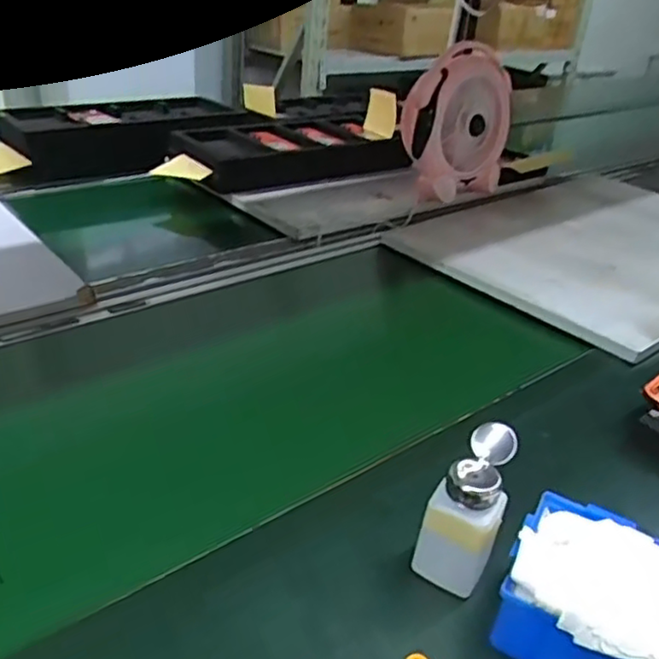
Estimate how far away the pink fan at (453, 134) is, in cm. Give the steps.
Edge pixels: (450, 46), (450, 203)
True span ≈ 28.8 cm
Span in pixels = 203 - 46 = 157 px
Focal length ≈ 680 px
Depth = focal length × true span / span in pixels = 680 × 28.8 / 157 = 124.7 cm
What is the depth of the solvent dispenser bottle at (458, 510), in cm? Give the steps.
Edge pixels: (496, 421), (438, 587)
True span ≈ 13.9 cm
Span in pixels = √((496 - 438)² + (587 - 421)²) = 176 px
Depth = focal length × true span / span in pixels = 680 × 13.9 / 176 = 53.7 cm
